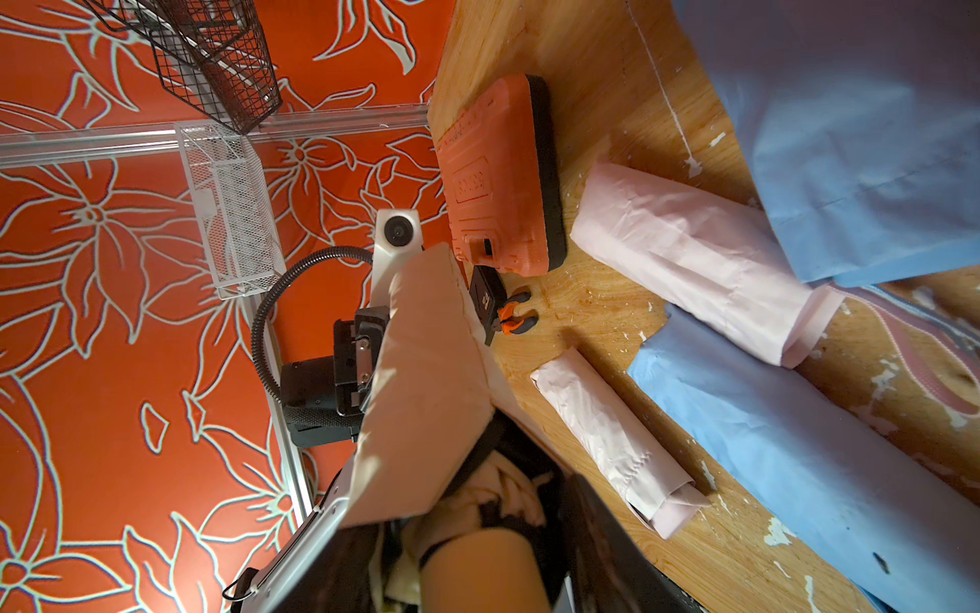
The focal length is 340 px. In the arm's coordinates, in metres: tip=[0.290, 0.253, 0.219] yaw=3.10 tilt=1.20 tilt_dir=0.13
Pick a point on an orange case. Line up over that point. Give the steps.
Orange case: pixel (495, 151)
Spot straight below the gripper: (881, 326)
Gap right in the image ≈ -0.314 m
Gap up in the image ≈ 0.001 m
Image right, in the arm's axes = (cos(yaw), sin(yaw)) = (cos(3.10), sin(3.10)) = (-0.999, 0.042)
Image up, in the arm's axes = (-sin(yaw), cos(yaw)) = (-0.042, -0.999)
Move = gap right × image right + gap up × image up = -0.314 × (-0.999, 0.042) + 0.001 × (-0.042, -0.999) = (0.314, -0.014) m
New position = tip + move = (0.290, 0.253) + (0.314, -0.014) = (0.604, 0.239) m
Distance to move = √(0.314² + (-0.014)²) = 0.314 m
Lined up before the move (within 0.02 m)? 0.314 ≥ 0.02, so no
